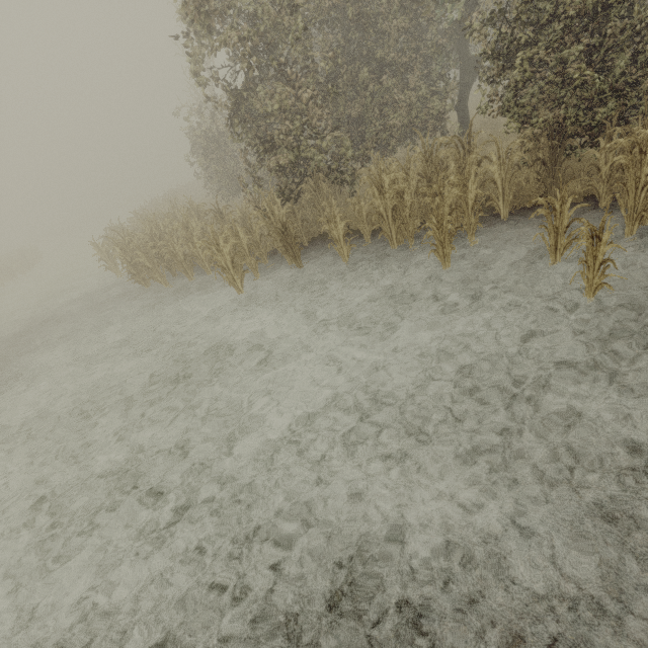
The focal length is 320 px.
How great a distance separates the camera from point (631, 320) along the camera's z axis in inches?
155

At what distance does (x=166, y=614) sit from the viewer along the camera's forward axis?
10.0 feet

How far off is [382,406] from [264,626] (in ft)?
7.92

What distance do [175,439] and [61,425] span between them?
3.20 metres

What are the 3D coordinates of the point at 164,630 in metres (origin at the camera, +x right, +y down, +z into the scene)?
(-1.45, 2.79, 2.95)

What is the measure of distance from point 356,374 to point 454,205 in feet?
15.5

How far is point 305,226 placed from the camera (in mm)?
9836

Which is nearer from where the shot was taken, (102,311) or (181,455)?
(181,455)

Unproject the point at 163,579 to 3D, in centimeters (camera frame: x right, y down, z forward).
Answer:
(-165, 263, 333)

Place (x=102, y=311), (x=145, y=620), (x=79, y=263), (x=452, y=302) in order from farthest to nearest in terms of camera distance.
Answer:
(x=79, y=263) > (x=102, y=311) > (x=452, y=302) > (x=145, y=620)

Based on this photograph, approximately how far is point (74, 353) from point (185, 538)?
314 inches

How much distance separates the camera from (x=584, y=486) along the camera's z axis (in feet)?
9.07

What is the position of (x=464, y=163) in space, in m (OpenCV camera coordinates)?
(2.99, -3.42, 6.91)

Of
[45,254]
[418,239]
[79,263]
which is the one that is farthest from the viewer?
[45,254]

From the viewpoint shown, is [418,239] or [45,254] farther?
[45,254]

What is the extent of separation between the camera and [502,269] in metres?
5.64

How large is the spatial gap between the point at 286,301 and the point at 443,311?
3.60m

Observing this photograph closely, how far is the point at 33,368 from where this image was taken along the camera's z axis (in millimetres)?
9281

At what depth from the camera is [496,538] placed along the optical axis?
2693 millimetres

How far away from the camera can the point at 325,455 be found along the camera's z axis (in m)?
3.88

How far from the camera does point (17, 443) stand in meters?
6.32

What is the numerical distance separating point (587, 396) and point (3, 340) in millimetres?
18060

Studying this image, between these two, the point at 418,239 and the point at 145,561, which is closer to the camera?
the point at 145,561
